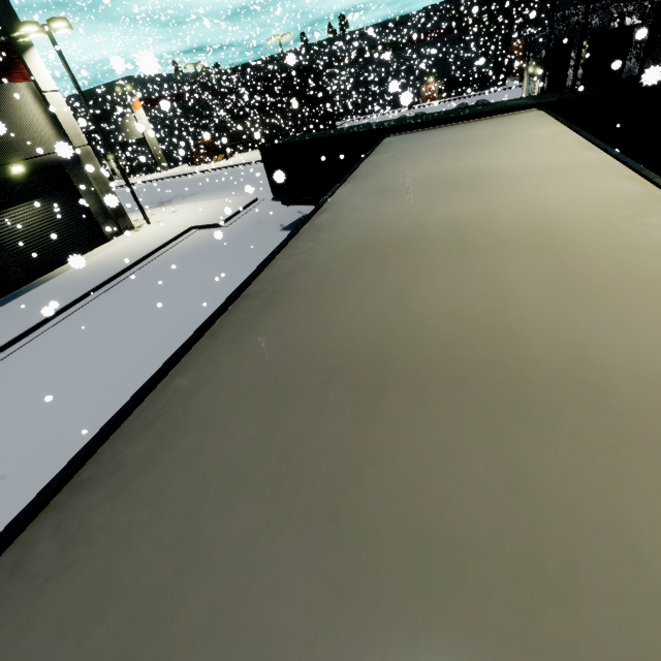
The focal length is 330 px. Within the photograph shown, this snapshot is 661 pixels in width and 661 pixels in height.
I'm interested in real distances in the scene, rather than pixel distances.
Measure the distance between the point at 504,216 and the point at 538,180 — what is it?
844 millimetres

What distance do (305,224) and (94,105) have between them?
60.5 metres

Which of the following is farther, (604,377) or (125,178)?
(125,178)

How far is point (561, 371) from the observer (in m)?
1.19

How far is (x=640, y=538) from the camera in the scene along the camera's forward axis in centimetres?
77

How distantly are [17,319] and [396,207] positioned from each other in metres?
16.1

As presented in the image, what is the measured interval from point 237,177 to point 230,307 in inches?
1348

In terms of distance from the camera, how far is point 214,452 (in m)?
1.20

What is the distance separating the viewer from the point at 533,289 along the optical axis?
1604 mm

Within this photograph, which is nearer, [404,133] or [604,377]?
[604,377]

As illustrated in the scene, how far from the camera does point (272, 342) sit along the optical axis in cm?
168

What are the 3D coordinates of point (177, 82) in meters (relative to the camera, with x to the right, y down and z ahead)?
(-22.54, -36.50, 48.56)

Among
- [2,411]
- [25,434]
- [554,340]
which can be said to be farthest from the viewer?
[2,411]

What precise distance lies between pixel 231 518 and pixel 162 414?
0.63 meters

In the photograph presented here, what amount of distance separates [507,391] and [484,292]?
66 centimetres

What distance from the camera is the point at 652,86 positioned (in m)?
10.1

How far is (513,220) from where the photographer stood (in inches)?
89.6

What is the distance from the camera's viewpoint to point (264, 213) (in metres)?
19.2

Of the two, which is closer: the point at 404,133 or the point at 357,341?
the point at 357,341

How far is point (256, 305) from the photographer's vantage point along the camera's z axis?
203 cm

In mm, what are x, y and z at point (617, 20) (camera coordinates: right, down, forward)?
(10786, -11680, 12438)

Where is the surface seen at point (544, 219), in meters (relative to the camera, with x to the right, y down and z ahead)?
(1.42, -0.74, 2.19)

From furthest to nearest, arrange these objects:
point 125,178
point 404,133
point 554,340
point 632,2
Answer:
point 125,178
point 632,2
point 404,133
point 554,340
